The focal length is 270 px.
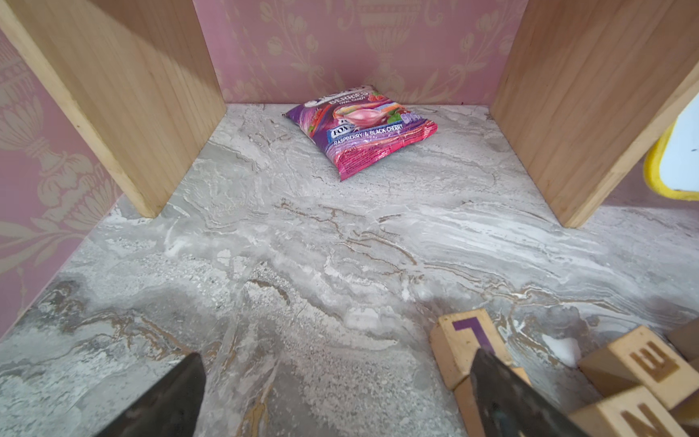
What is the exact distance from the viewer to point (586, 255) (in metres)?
0.227

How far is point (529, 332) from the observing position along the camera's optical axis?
188mm

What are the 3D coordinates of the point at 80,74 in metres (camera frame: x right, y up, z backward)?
(-0.183, 0.092, -0.174)

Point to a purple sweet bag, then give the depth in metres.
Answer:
(363, 128), 0.285 metres

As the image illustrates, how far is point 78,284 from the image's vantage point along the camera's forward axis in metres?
0.207

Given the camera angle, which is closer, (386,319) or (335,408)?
(335,408)

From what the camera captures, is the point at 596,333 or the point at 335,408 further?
the point at 596,333

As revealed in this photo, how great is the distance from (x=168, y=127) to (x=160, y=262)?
12.9cm

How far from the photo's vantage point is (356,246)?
233 millimetres

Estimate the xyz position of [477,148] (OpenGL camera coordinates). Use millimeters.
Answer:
(149, 77, -324)

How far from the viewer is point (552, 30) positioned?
0.845 ft

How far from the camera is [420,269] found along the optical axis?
218mm

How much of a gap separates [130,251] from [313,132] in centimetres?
20.8

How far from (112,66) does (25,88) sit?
11.6cm

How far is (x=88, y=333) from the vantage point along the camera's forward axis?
0.184 metres

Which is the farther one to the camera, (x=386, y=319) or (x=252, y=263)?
(x=252, y=263)

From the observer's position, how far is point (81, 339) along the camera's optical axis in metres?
0.181

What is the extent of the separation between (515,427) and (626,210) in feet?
0.932
